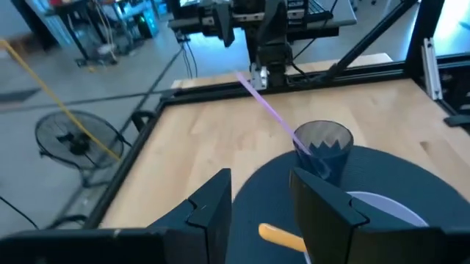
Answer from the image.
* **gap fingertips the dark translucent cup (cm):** 32.5
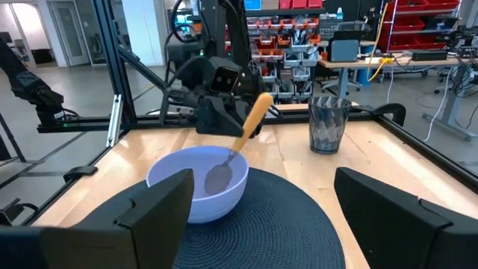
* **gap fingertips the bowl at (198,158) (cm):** 32.2
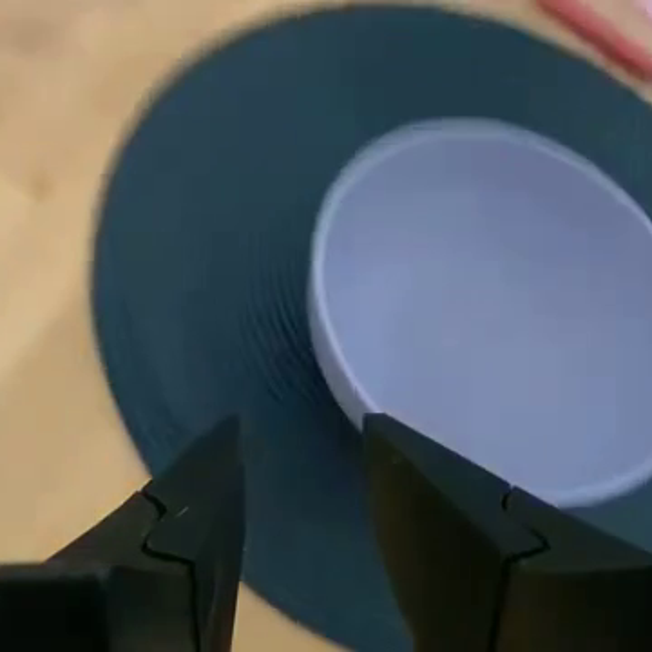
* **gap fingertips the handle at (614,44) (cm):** 41.7
